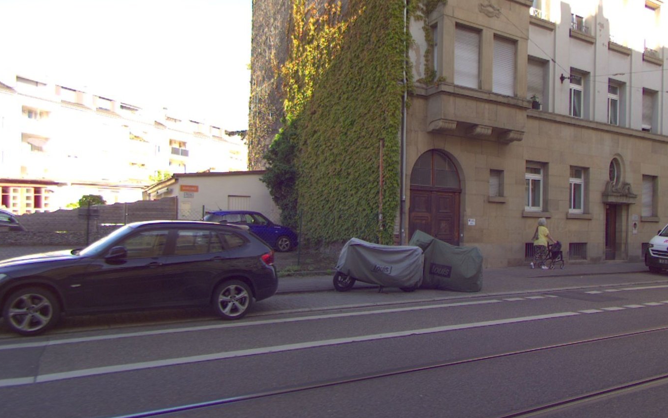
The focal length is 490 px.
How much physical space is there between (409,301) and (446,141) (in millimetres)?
7197

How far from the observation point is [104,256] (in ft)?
24.5

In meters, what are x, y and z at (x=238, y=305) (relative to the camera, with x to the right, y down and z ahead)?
(-1.56, 1.53, 8.13)

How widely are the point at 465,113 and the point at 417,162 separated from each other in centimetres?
358

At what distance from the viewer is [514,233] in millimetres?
16603

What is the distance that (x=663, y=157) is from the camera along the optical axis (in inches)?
821

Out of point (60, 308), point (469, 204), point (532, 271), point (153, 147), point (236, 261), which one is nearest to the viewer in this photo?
point (60, 308)

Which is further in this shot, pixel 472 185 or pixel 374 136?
pixel 472 185

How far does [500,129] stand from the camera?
15.8m

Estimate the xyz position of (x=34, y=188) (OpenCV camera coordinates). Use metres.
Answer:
(-23.54, -1.53, 40.32)

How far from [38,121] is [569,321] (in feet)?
200

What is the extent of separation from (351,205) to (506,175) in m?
5.48

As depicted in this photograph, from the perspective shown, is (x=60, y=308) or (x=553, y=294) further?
(x=553, y=294)

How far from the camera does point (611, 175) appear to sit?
1961 centimetres

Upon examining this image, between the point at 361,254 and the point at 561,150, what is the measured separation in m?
11.1

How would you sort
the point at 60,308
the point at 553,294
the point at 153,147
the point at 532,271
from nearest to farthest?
the point at 60,308
the point at 553,294
the point at 532,271
the point at 153,147

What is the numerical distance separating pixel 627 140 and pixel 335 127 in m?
12.6

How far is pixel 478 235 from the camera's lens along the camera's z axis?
15819mm

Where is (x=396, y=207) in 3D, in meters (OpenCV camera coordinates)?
(1.88, -0.04, 14.38)

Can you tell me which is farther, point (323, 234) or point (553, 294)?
point (323, 234)

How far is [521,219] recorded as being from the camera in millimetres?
16758

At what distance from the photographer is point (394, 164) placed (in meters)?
14.2

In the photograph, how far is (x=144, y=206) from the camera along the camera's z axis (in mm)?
21492
